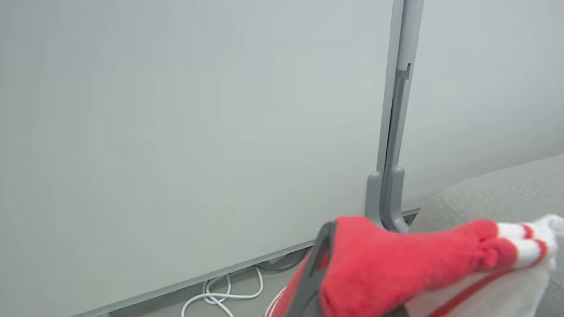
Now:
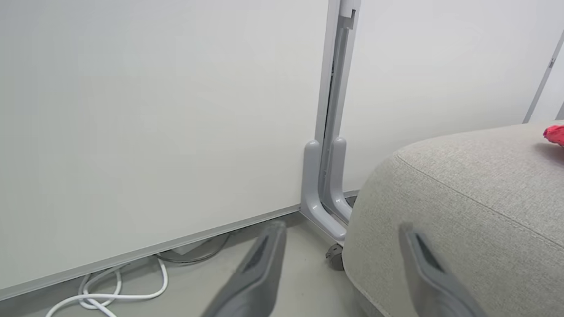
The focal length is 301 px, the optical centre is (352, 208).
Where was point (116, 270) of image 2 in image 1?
[227, 275]
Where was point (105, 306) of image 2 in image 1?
[221, 302]
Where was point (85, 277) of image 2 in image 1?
[206, 281]
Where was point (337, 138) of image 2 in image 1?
[396, 168]
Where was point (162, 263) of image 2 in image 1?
[258, 270]
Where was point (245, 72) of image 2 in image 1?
[321, 127]
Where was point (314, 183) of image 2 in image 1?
[376, 206]
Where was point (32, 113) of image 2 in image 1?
[182, 173]
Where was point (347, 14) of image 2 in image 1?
[403, 68]
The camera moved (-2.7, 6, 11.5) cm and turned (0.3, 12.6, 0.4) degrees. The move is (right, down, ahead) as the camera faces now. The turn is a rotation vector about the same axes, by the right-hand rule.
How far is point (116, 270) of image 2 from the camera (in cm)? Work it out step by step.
In image 1: (227, 275)
Lens distortion: too large to triangulate
Estimated depth ≈ 57.7 cm
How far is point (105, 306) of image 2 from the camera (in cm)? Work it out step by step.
In image 1: (221, 302)
Lens distortion: too large to triangulate
Estimated depth ≈ 51.7 cm
